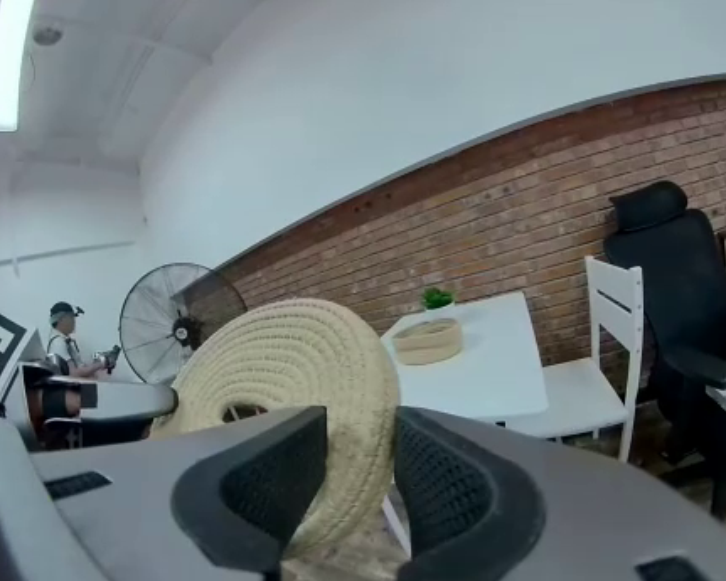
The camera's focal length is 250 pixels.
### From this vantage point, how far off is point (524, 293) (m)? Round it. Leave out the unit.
1.06

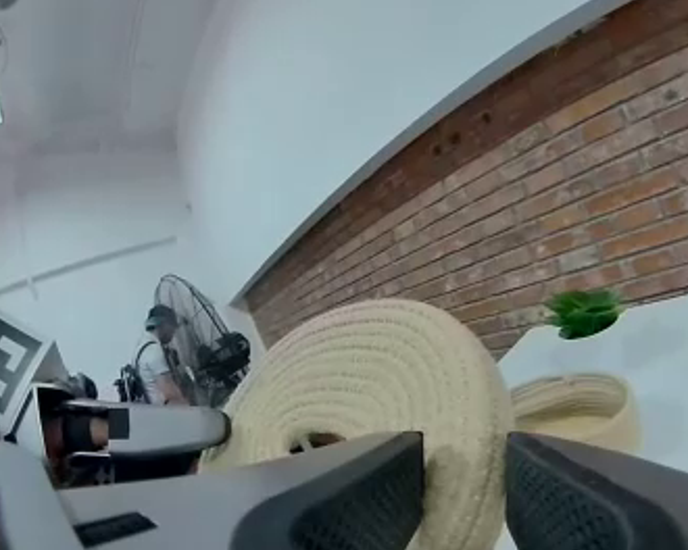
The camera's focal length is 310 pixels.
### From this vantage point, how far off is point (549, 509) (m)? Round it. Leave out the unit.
0.06

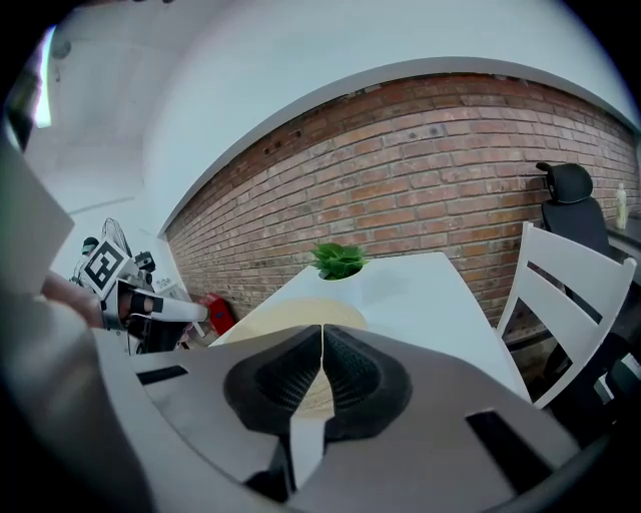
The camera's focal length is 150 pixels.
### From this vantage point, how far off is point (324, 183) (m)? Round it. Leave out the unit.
0.62

